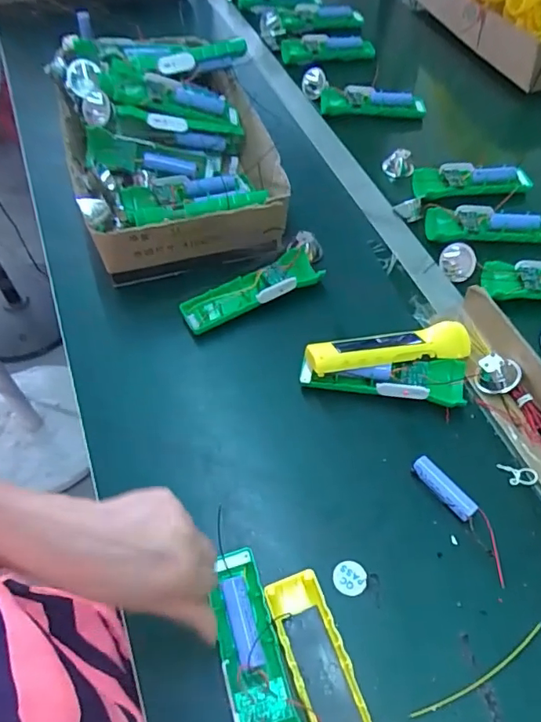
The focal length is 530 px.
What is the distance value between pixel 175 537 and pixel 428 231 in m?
0.54

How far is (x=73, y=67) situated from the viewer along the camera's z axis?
0.78m

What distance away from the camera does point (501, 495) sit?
47.3 cm

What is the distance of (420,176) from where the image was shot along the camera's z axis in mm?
757

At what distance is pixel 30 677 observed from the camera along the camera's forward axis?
270mm

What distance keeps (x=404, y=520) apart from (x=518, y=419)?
16.3cm

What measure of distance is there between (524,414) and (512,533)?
124 millimetres

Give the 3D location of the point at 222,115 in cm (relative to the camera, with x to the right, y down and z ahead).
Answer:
(-6.7, -34.2, 76.6)

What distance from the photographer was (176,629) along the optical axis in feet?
1.46

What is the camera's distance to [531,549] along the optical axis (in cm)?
44.3

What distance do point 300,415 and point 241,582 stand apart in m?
0.18

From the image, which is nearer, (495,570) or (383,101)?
(495,570)

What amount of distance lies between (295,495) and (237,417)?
0.325ft

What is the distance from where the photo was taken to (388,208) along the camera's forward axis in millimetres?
749

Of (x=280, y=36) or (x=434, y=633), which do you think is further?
(x=280, y=36)

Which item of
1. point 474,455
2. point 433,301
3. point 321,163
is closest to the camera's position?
point 474,455

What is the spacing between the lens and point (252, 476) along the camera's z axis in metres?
0.49

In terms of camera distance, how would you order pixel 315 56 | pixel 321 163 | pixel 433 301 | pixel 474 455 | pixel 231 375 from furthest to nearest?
pixel 315 56 > pixel 321 163 > pixel 433 301 > pixel 231 375 > pixel 474 455

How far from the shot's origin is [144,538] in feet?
1.04

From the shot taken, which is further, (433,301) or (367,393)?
(433,301)

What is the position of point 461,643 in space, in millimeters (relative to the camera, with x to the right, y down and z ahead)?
(150, 222, 400)

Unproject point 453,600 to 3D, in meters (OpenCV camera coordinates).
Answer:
(0.149, 0.196, 0.418)

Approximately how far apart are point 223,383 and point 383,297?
22.7cm
